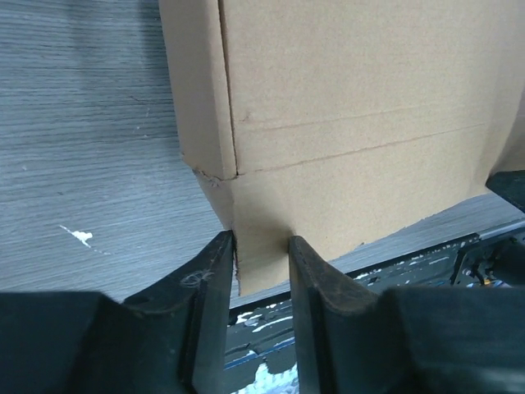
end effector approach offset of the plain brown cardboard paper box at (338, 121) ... 0.039 m.
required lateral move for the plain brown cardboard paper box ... Right.
